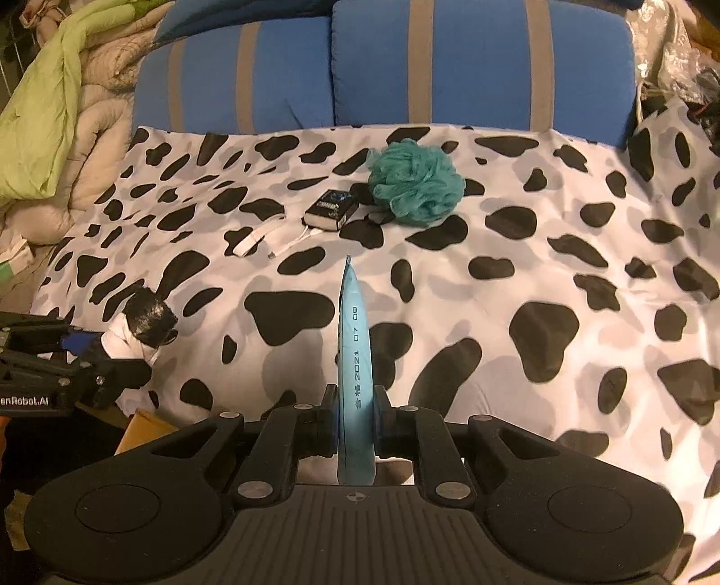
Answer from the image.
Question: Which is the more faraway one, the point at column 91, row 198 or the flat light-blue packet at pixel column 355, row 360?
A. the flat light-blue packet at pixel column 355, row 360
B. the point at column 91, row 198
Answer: B

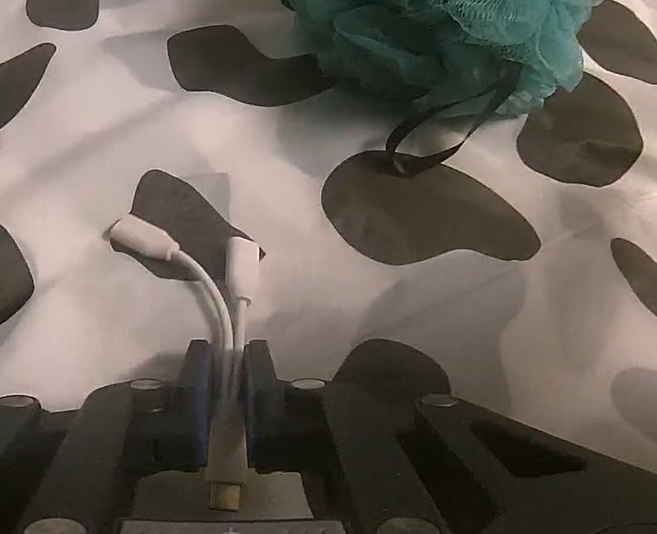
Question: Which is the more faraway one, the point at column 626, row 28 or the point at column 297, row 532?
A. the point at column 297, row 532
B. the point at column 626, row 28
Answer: B

